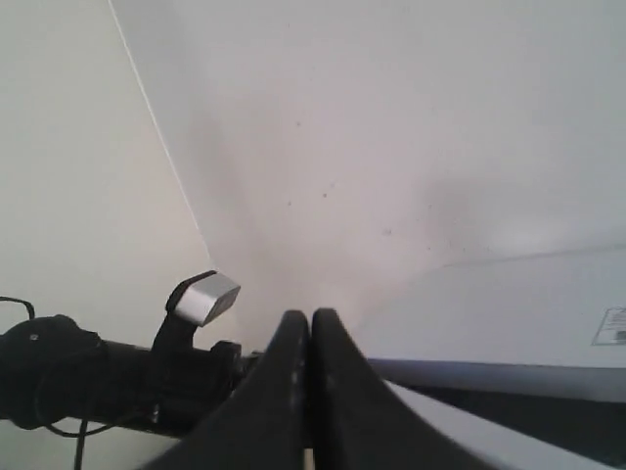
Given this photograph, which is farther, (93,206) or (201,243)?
(201,243)

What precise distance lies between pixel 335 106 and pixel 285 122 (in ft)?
0.377

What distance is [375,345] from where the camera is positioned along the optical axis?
512 millimetres

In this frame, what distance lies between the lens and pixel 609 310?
0.408 m

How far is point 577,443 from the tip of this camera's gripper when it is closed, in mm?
345

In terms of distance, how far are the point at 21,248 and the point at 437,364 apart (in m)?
0.812

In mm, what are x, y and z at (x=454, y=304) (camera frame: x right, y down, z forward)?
(161, 100, 545)

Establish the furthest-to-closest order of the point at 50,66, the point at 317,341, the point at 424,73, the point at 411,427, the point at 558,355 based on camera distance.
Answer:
the point at 50,66 → the point at 424,73 → the point at 558,355 → the point at 317,341 → the point at 411,427

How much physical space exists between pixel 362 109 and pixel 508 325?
40.1 cm

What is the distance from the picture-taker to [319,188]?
844mm

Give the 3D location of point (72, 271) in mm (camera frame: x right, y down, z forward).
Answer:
(-478, 113, 975)

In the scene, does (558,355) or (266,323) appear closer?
(558,355)

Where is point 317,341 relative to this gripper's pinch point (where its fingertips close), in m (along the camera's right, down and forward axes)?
(0.002, -0.006, -0.021)

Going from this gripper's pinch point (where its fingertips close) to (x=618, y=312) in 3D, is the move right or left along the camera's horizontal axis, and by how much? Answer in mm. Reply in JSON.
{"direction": "right", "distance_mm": 254}

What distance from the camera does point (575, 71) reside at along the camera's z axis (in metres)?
0.545

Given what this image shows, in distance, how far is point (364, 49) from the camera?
2.280 feet

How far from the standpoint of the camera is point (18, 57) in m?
0.899

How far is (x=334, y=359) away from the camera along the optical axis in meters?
0.091

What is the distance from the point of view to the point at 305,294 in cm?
97.6

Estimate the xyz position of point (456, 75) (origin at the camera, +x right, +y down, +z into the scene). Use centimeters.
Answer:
(18.7, -18.0, 62.7)

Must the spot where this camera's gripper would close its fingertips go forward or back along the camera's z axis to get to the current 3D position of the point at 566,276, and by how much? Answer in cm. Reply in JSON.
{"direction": "forward", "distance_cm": 38.9}

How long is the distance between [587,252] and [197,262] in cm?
87.6

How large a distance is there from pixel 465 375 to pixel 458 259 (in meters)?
0.322

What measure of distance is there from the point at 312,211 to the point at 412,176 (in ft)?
0.723

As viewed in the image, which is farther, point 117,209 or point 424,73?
point 117,209

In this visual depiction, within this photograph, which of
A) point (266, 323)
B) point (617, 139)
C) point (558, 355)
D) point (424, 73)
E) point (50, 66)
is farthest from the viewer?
point (266, 323)

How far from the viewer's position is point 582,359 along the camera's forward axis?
35.7 cm
